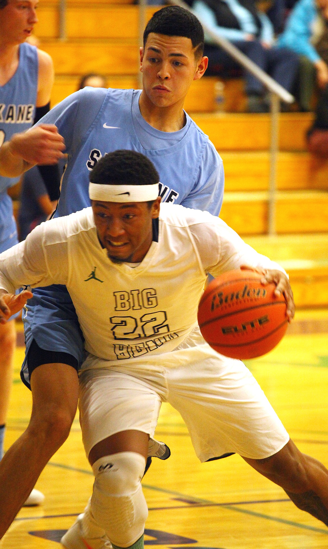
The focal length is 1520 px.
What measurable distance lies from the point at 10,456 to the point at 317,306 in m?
9.71

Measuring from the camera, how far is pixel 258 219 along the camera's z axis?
1541 centimetres

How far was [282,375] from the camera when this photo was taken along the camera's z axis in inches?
431

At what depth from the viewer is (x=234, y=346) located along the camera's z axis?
5.04m

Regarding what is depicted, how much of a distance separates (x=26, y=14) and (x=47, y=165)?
641mm

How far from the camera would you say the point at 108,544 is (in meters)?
6.16

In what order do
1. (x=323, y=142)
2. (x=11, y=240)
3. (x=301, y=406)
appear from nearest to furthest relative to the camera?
(x=11, y=240) → (x=301, y=406) → (x=323, y=142)

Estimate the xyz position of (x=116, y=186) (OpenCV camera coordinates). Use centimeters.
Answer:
(-15, -28, 479)

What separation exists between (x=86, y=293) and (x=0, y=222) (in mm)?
1998

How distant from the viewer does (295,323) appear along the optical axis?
44.3 feet

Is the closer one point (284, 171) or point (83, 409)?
point (83, 409)

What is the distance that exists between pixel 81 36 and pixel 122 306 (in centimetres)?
1214

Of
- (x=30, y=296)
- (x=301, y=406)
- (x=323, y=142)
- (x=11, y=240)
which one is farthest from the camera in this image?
(x=323, y=142)

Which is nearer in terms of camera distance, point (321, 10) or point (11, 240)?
point (11, 240)

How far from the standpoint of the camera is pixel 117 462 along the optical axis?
4.86 meters

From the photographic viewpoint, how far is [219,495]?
282 inches

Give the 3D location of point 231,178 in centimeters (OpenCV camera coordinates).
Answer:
(71, -102, 1612)

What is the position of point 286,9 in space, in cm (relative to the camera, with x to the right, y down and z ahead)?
(148, -321, 1844)

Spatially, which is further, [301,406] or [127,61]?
[127,61]

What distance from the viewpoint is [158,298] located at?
17.1 feet

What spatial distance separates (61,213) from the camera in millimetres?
5734

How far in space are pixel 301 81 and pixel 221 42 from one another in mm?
1910

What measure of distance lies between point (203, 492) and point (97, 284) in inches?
93.8
